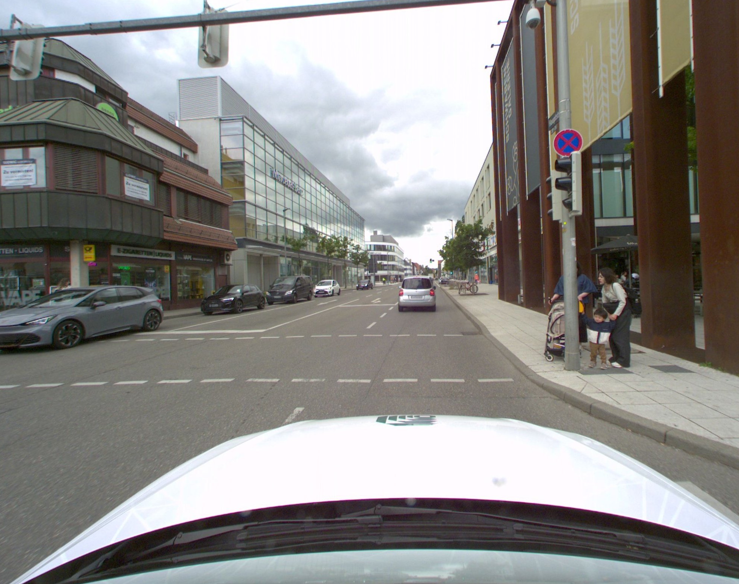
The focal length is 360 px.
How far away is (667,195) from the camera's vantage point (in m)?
6.12

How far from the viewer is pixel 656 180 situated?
243 inches

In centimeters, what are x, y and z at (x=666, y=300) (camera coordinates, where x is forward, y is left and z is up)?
(622, -546, -16)

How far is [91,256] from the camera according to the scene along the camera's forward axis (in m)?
16.1

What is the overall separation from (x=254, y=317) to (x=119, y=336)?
4754 millimetres

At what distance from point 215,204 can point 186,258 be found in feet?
18.6

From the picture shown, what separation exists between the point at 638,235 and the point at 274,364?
7.24 m

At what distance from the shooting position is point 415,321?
12.0 meters

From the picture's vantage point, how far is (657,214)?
616 centimetres

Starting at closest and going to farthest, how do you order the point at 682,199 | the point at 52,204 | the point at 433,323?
the point at 682,199 < the point at 433,323 < the point at 52,204

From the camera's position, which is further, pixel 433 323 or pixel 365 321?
pixel 365 321

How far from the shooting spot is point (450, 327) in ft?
34.6

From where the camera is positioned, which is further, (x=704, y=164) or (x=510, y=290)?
(x=510, y=290)

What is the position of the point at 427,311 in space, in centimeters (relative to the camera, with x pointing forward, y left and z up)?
(1510, -248, -80)

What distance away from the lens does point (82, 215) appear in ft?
49.6

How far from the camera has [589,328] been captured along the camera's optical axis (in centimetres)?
532

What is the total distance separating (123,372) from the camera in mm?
6821

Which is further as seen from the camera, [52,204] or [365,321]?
[52,204]

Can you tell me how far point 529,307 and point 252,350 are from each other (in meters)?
10.6

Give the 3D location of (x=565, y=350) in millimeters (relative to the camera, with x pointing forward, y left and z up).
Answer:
(5361, -3017, -886)

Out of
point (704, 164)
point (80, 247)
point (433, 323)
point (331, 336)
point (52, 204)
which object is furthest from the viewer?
point (80, 247)

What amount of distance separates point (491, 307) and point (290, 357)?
1010cm

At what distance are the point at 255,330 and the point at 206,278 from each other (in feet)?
50.8
